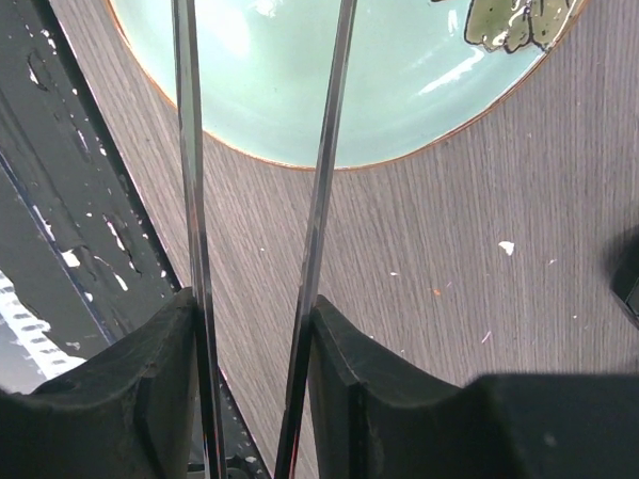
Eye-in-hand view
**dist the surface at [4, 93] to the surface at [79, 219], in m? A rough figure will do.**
0.08 metres

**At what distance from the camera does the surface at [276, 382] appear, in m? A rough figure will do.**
0.32 metres

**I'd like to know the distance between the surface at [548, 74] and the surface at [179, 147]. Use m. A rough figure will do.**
0.18 metres

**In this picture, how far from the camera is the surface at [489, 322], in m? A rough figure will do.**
0.30 metres

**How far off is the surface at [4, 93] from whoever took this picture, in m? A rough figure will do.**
0.22 metres

